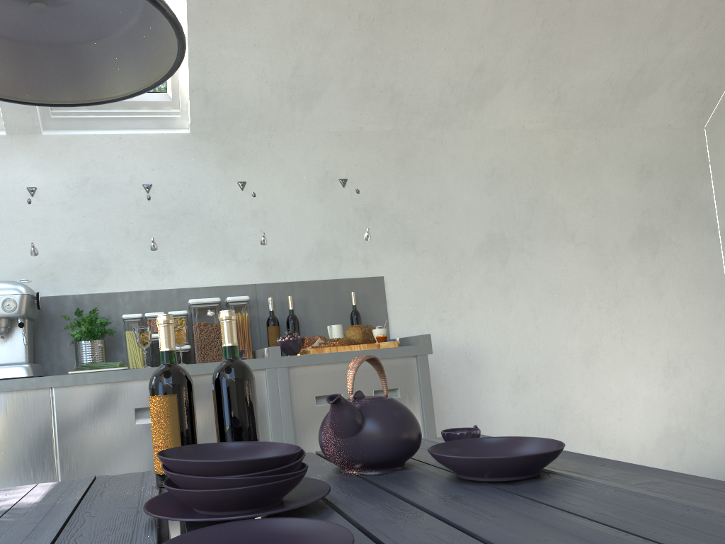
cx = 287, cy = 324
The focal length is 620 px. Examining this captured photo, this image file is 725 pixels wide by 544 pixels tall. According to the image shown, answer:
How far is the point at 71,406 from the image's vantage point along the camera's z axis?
9.03 ft

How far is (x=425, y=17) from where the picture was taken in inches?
131

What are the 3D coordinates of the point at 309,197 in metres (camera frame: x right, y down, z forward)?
(0.14, -0.74, 3.61)

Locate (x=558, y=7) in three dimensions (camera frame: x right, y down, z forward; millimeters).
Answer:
(1532, -1760, 3434)

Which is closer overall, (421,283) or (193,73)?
(193,73)

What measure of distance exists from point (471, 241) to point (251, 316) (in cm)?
144

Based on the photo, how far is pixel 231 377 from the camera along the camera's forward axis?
125 centimetres

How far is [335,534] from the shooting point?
2.42 ft

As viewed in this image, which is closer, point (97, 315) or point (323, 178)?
point (97, 315)

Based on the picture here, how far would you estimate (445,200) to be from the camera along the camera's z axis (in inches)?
149

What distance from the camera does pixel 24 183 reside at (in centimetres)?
331

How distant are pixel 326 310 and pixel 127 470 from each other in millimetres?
1439

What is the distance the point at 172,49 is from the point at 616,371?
3763 millimetres

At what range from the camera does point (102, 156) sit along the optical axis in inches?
134

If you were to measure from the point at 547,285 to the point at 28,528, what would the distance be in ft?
11.8

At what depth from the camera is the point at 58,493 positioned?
1.27 metres

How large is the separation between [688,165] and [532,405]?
2006 millimetres

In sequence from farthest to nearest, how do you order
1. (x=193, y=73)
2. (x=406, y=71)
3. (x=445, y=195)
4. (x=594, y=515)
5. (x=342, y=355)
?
(x=445, y=195) > (x=406, y=71) > (x=193, y=73) > (x=342, y=355) > (x=594, y=515)

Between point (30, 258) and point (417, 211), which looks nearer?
point (30, 258)

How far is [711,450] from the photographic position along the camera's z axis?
401cm

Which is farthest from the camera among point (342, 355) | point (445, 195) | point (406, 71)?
point (445, 195)

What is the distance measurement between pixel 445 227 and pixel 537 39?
1166mm

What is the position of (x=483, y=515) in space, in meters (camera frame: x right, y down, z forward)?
(0.26, 0.26, 0.83)
